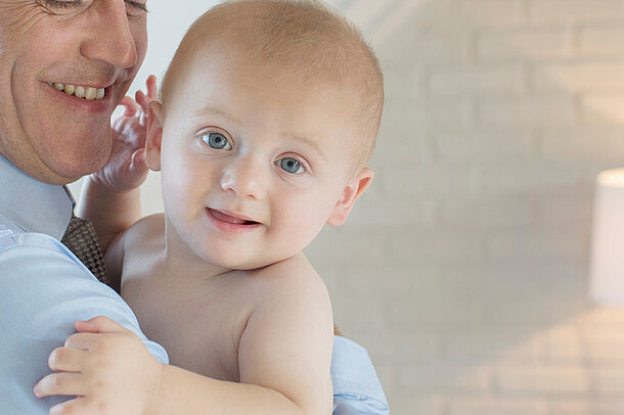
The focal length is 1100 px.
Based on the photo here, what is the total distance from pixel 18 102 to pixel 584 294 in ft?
8.90

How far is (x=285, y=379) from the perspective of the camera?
0.97 meters

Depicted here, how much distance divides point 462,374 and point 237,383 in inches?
107

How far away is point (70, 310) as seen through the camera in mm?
798

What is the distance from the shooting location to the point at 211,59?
1054mm

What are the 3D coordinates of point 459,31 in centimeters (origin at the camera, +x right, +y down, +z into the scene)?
(46, -56, 347)

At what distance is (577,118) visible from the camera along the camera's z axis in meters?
3.41

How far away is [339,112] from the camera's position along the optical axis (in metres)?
1.06

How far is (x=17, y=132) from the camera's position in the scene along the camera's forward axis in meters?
1.06

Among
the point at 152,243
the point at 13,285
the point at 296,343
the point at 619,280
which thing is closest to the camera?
the point at 13,285

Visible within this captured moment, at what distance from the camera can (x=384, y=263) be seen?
3.60 m

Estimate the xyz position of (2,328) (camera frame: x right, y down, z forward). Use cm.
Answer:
(-22, 9, 78)

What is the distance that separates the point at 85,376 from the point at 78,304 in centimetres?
7

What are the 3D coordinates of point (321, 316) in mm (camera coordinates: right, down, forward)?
(9, 101, 1027)

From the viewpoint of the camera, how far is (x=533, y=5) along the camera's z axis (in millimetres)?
3412

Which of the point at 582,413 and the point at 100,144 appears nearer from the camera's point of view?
the point at 100,144

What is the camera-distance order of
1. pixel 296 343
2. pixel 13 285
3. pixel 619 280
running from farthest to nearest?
pixel 619 280, pixel 296 343, pixel 13 285

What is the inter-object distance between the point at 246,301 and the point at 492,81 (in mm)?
2545

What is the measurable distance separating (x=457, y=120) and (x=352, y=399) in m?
2.51

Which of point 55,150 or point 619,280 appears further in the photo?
point 619,280

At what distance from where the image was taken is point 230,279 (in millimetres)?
1075

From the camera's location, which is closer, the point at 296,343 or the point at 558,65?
the point at 296,343

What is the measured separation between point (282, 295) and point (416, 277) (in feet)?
8.51
